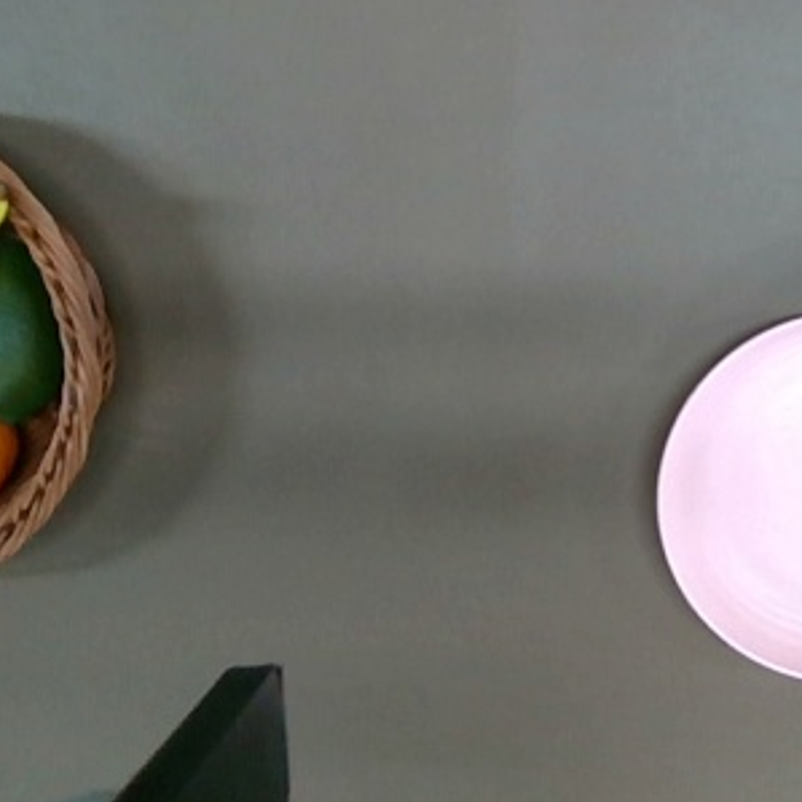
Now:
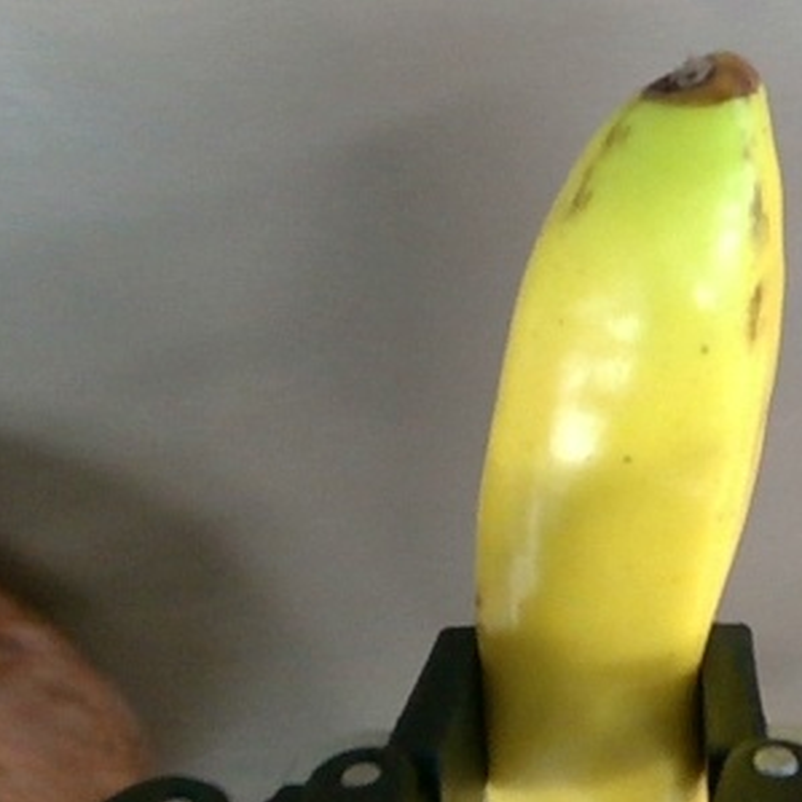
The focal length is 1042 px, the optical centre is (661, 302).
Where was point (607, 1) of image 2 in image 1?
[516, 27]
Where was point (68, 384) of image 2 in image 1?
[174, 141]
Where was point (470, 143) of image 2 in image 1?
[427, 77]
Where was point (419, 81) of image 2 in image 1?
[412, 39]
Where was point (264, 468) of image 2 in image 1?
[258, 221]
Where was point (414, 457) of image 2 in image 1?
[340, 239]
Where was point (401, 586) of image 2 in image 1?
[306, 317]
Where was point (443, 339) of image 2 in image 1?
[379, 176]
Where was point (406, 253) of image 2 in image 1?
[376, 124]
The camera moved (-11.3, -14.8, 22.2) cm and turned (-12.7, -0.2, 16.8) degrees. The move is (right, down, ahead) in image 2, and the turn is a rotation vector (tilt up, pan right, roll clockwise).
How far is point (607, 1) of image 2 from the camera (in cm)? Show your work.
Same point in image 1: (516, 27)
Lens distortion: small
With the camera's turn undone = (516, 27) rotated by (12.7, 0.2, -16.8) degrees = (393, -176)
Disparity in x = 393 − 607 = -214 px
Pixels from centre = 393 − 661 = -268 px
Depth = (focal length × move right − pixels from centre × move ahead) ÷ disparity = (1042 × (-11.3) − (-268) × 22.2) ÷ (-214) = (-11774.6 − (-5949.6)) ÷ (-214) = -5825 ÷ (-214) = 27.2 cm
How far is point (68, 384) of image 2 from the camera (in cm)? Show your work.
Same point in image 1: (174, 141)
Lens distortion: small
With the camera's turn undone = (174, 141) rotated by (12.7, 0.2, -16.8) degrees = (95, 55)
Disparity in y = 55 − 384 = -329 px
Pixels from centre = 55 − 302 = -247 px
Depth = (focal length × move down − pixels from centre × move ahead) ÷ disparity = (1042 × (-14.8) − (-247) × 22.2) ÷ (-329) = (-15421.6 − (-5483.4)) ÷ (-329) = -9938.2 ÷ (-329) = 30.2 cm
